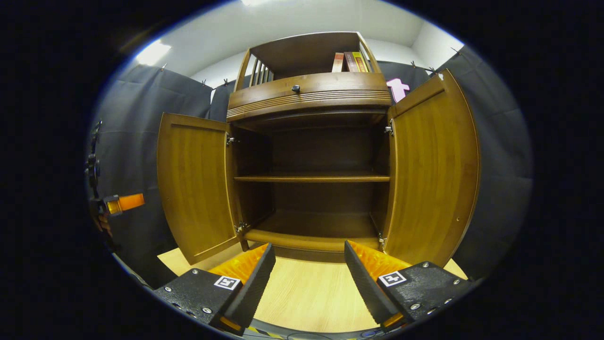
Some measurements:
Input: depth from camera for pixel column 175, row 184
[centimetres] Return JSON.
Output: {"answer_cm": 30.6}
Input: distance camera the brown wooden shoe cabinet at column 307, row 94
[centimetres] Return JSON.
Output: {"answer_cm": 41.8}
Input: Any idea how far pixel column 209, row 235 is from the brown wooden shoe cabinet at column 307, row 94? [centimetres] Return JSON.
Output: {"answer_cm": 61.9}
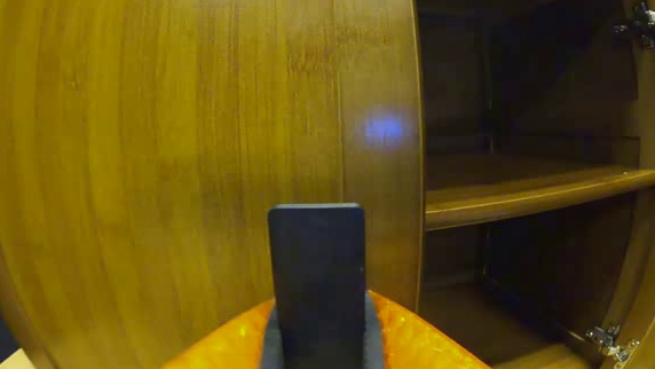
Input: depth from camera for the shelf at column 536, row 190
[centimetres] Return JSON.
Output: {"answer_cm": 23.8}
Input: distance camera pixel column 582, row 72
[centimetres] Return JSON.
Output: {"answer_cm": 34.2}
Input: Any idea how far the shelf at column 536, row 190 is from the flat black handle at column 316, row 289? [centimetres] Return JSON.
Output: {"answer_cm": 19.4}
